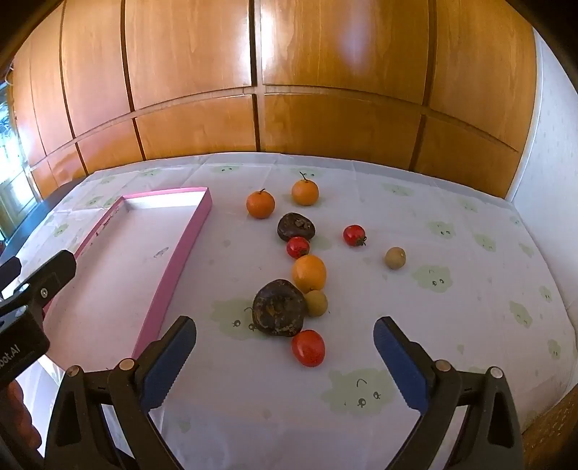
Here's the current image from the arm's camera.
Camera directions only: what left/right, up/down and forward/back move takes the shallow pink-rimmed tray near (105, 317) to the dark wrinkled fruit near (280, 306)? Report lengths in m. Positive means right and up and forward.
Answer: (0.202, 0.029, -0.001)
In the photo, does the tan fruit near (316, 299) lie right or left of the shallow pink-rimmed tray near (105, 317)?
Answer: right
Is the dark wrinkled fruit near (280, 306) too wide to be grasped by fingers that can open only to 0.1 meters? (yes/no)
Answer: No
